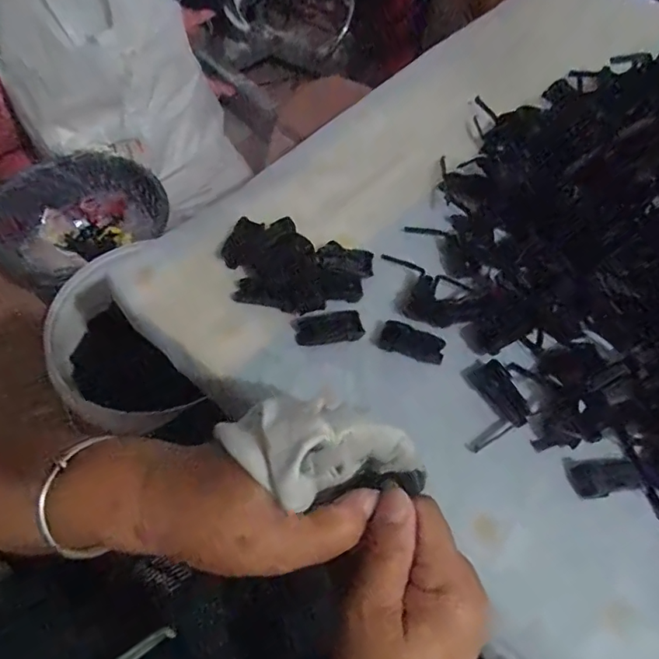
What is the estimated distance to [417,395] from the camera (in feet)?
1.126

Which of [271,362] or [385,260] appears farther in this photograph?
[385,260]

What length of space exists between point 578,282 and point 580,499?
0.170m

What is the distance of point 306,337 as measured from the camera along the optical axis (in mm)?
363

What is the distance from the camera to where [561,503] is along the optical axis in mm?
311

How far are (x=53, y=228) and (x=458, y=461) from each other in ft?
2.819

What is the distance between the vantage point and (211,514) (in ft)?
0.686

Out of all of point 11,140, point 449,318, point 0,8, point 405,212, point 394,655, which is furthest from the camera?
point 11,140

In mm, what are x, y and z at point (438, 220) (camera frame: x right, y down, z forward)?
(99, -99, 444)

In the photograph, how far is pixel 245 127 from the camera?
126.7cm

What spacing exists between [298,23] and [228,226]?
123.0cm

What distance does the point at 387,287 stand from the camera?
1.284 ft

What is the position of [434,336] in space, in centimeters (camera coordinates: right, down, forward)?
(8.0, 0.5, 37.0)

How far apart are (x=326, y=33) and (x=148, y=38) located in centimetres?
70.7

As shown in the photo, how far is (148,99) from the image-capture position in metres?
0.832

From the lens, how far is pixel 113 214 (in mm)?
906

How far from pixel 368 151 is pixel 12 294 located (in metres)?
0.724

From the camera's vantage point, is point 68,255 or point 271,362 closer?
point 271,362

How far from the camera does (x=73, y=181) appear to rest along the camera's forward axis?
2.846ft

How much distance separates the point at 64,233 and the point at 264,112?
0.621m

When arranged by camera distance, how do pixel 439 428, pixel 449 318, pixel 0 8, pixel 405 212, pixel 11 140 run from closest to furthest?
pixel 439 428, pixel 449 318, pixel 405 212, pixel 0 8, pixel 11 140

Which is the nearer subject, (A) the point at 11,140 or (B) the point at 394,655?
(B) the point at 394,655

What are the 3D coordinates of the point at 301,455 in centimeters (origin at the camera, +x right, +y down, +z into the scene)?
(-1.1, 5.0, 19.3)
